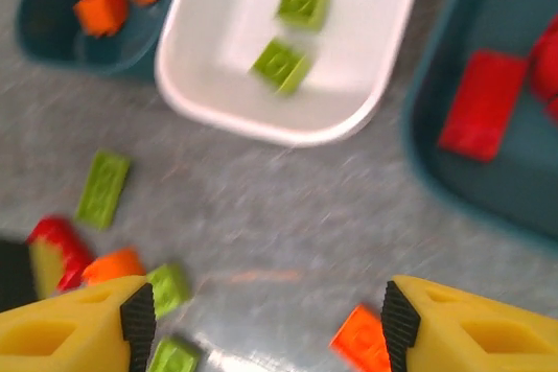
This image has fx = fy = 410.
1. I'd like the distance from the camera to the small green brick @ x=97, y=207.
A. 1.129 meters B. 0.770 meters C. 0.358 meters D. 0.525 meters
C
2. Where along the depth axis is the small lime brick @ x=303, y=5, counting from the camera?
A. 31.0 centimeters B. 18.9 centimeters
A
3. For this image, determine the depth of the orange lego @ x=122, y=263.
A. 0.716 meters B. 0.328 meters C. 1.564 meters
B
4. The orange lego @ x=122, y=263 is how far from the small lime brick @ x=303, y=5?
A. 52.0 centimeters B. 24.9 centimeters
B
